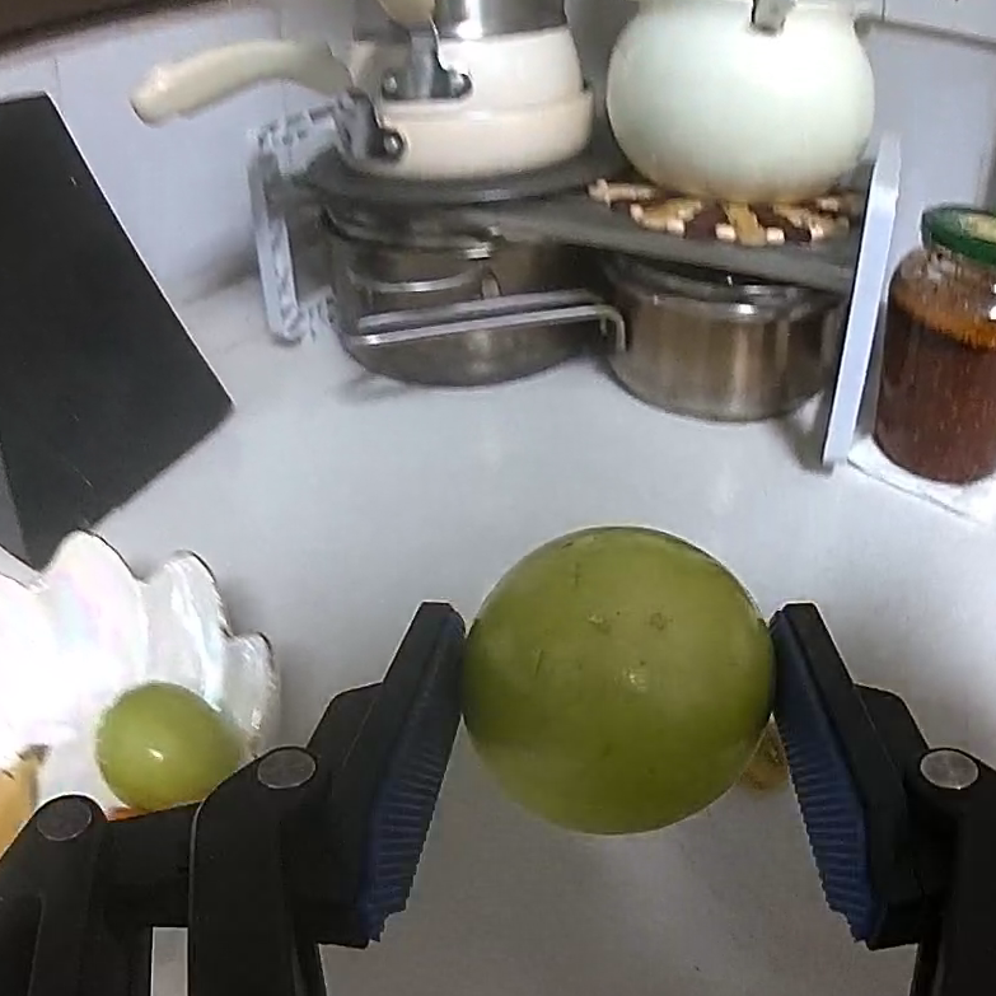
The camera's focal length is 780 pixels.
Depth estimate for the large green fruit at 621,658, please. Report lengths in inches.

I'd say 3.8in.

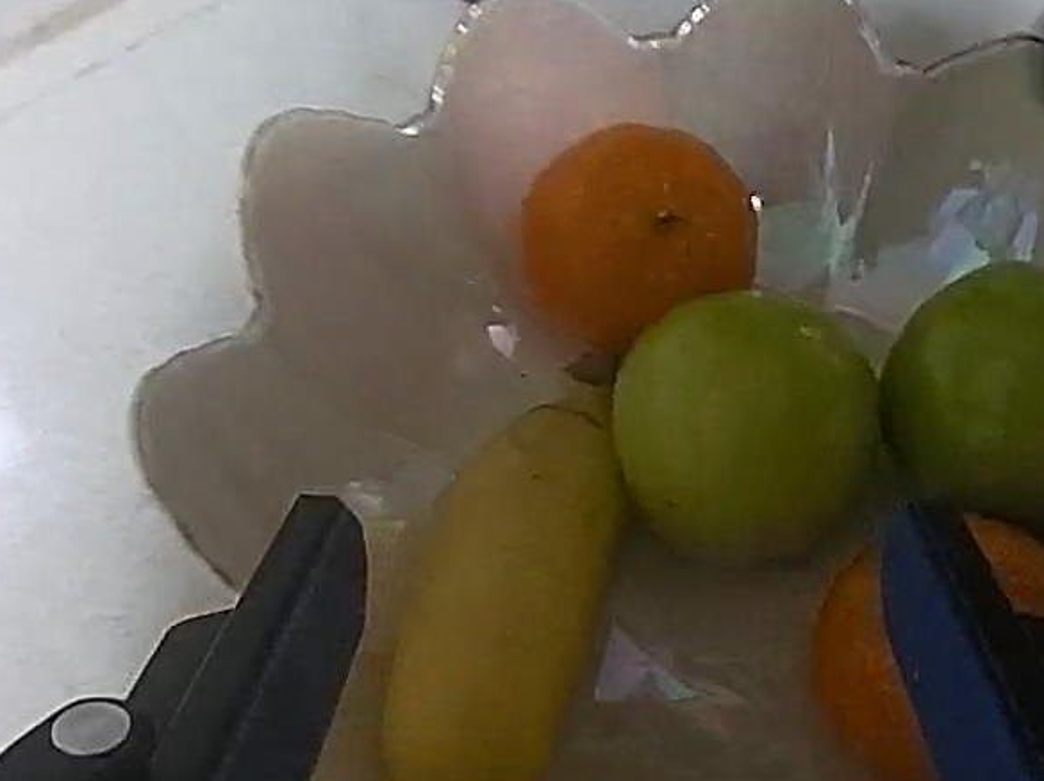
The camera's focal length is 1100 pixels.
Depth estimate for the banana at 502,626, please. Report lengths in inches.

I'd say 6.1in.

